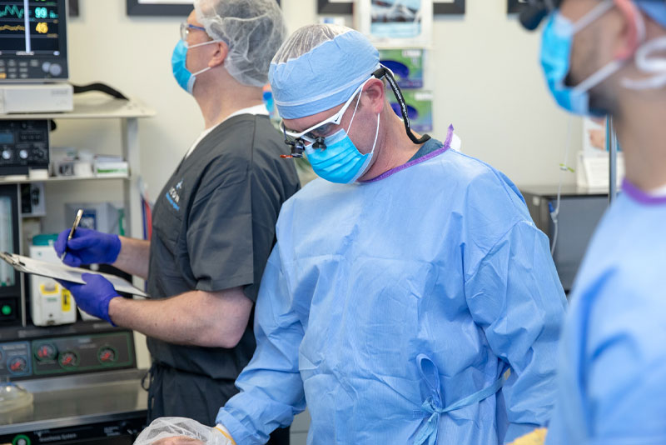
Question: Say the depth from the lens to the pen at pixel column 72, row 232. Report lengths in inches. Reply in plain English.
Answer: The estimated depth of the pen at pixel column 72, row 232 from the camera is 97.2 in.

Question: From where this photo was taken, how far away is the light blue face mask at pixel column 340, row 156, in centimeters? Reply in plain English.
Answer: In this image, the depth of the light blue face mask at pixel column 340, row 156 is roughly 190.3 cm.

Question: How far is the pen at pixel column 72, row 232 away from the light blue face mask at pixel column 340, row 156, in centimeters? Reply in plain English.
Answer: The direct distance between the pen at pixel column 72, row 232 and the light blue face mask at pixel column 340, row 156 works out to 81.7 cm.

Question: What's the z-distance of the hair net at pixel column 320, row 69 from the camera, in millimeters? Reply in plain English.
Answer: The z-distance from the camera to the hair net at pixel column 320, row 69 is 1891 mm.

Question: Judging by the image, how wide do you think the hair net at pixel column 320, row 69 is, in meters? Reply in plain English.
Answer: The width of the hair net at pixel column 320, row 69 is 0.185 m.

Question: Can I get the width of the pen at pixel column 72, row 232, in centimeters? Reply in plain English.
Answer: To fit around the pen at pixel column 72, row 232, the fingers should spread 0.9 cm.

